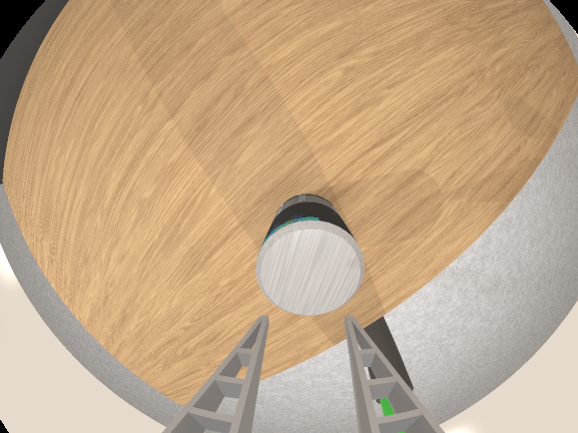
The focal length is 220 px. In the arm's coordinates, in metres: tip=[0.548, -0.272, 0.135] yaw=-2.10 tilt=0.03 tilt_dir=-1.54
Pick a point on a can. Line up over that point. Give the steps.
Can: pixel (308, 258)
Spot straight below the gripper: (305, 278)
Error right in the image ≈ 0.002 m
Error up in the image ≈ 0.015 m
Image right, in the arm's axes = (cos(yaw), sin(yaw)) = (cos(-2.10), sin(-2.10)) = (-0.505, -0.863)
Image up, in the arm's axes = (-sin(yaw), cos(yaw)) = (0.863, -0.505)
Move = error right × image right + error up × image up = 0.002 × (-0.505, -0.863) + 0.015 × (0.863, -0.505) = (0.012, -0.009) m
New position = tip + move = (0.548, -0.272) + (0.012, -0.009) = (0.560, -0.281) m
Length of the move = √(0.012² + (-0.009)²) = 0.015 m
Lined up already (within 0.02 m)? 0.015 < 0.02, so yes
